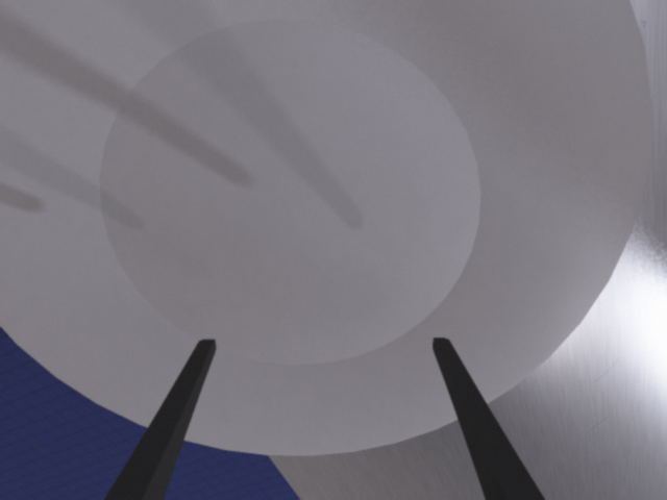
### I need to know: is point x=164, y=19 nearer the camera than point x=194, y=317 is? Format: JSON
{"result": true}

### Which would the camera see as farther away: point x=287, y=132 or point x=73, y=293? Format: JSON
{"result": "point x=73, y=293"}

### Could you check which is nearer to the camera, point x=427, y=268 or point x=559, y=467? Format: JSON
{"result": "point x=427, y=268"}

### Camera distance of the plate at pixel x=312, y=201 (centimetres)? Format: JSON
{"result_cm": 16.8}

### What's the depth to point x=360, y=58 (centimetres)? Format: JSON
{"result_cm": 14.3}

